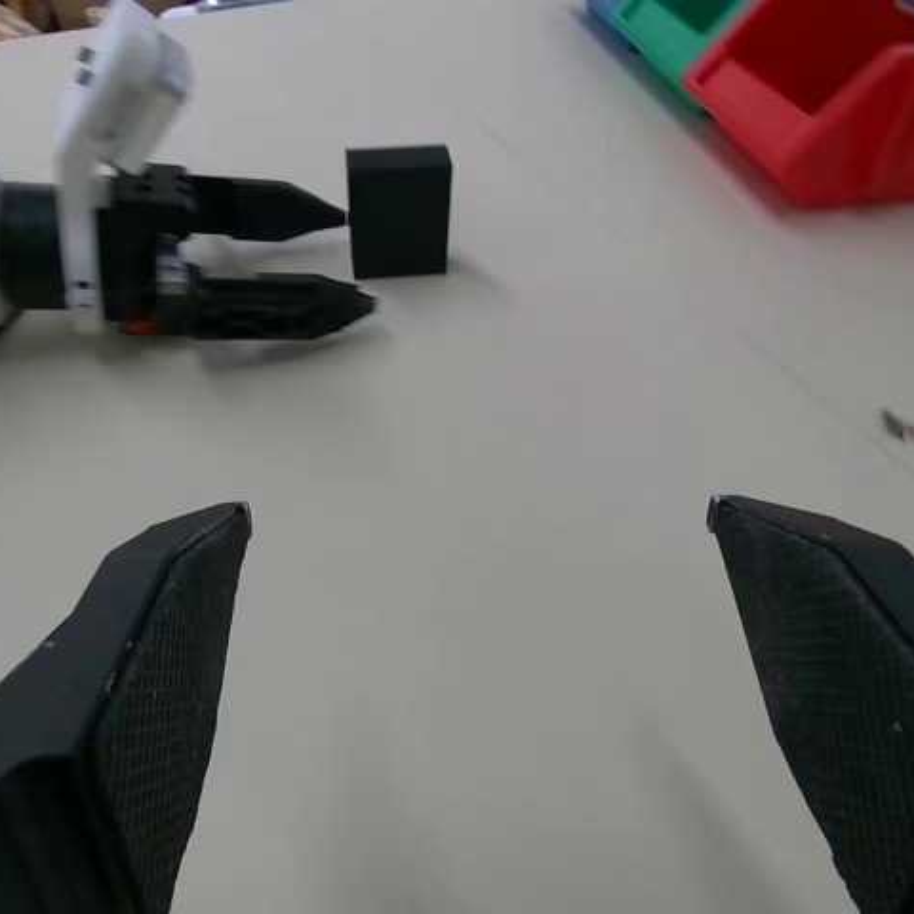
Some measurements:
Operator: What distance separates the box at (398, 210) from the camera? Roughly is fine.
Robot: 33 centimeters.
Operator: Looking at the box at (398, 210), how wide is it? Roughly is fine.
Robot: 4 centimeters.
